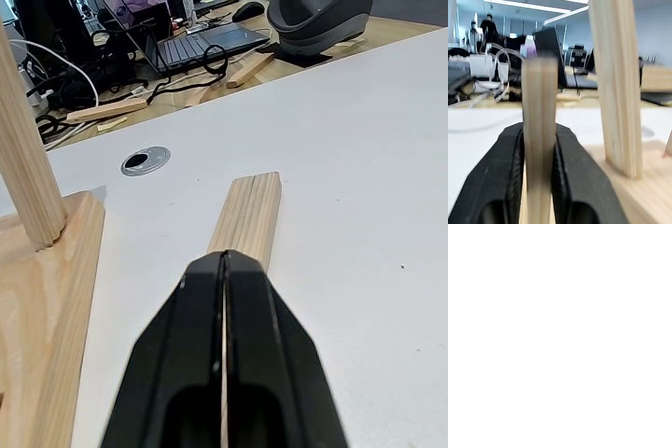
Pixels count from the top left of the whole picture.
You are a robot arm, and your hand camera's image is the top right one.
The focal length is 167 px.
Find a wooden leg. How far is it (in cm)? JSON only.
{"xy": [540, 95], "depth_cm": 6.6}
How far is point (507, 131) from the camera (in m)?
0.08
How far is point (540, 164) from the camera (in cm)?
7.5
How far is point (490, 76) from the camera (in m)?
0.58
